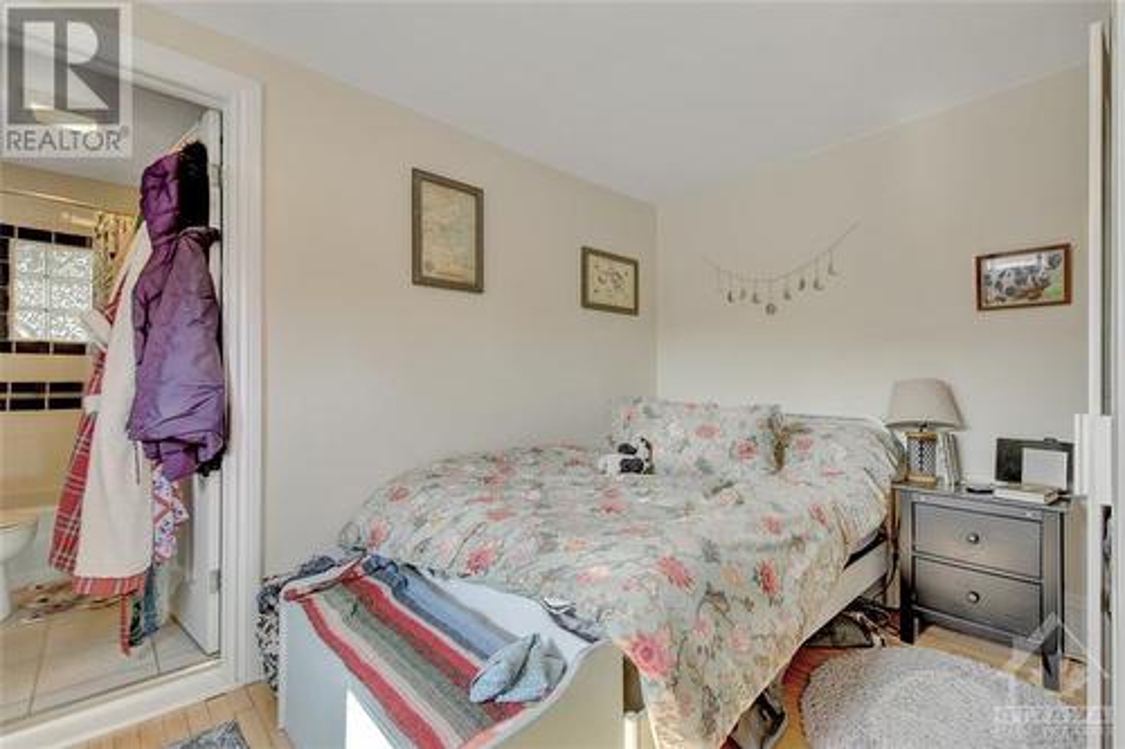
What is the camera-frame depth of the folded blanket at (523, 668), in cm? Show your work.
Edges: (476, 703), (551, 640)
Physical size across the line of sight ~ 21.3 cm
Size in the image = sqrt((551 - 476)**2 + (703 - 640)**2) = 98 px
Focal length ~ 520 px
Distance from the camera = focal length * physical size / size in the image = 520 * 21.3 / 98 = 113.0 cm
